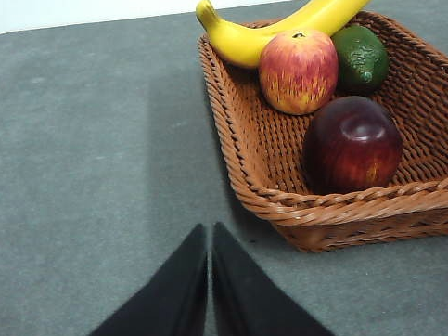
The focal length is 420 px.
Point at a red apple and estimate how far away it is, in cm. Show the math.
Location: (298, 71)
Edges: (295, 33), (302, 114)
Size in pixels = √((302 - 295)² + (114 - 33)²) = 81 px
Physical size ≈ 6.9 cm
Distance from the camera = focal length × physical size / size in pixels = 420 × 6.9 / 81 = 35.8 cm
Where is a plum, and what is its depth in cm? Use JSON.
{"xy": [352, 144], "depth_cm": 25.7}
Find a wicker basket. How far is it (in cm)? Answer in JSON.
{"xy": [426, 200], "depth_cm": 20.9}
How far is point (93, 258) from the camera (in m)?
0.27
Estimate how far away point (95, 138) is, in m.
0.39
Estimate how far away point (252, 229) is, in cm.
28.2
